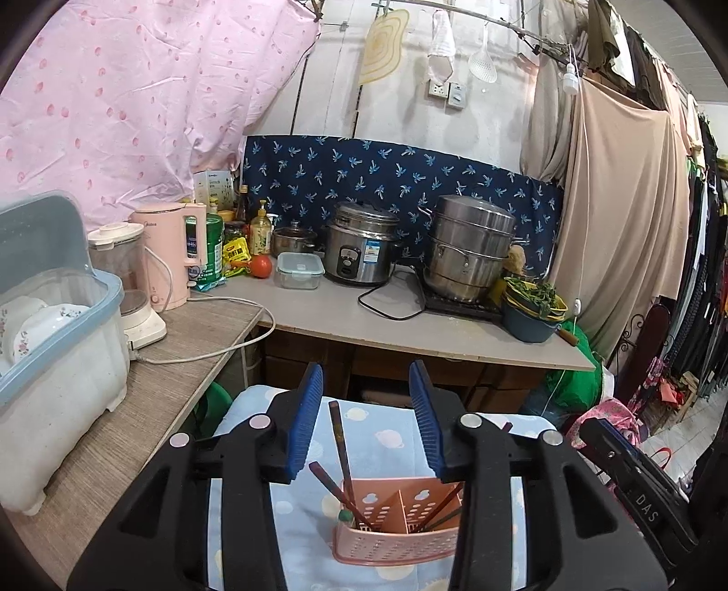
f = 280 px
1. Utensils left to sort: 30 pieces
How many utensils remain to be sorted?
There are 30 pieces left to sort.
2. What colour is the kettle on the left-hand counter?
Pale pink
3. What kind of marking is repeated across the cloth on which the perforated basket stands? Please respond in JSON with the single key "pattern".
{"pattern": "pale rounded spots"}
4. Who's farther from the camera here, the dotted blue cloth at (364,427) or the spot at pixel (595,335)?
the spot at pixel (595,335)
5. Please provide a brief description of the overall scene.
The photo shows a compact domestic kitchen with cooking appliances, pots and containers arranged along an L-shaped counter. In the foreground, the gripper's jaws are positioned around a basket of utensils on a covered surface. Fabric hangs along the walls, and clothing hangs on the right-hand side.
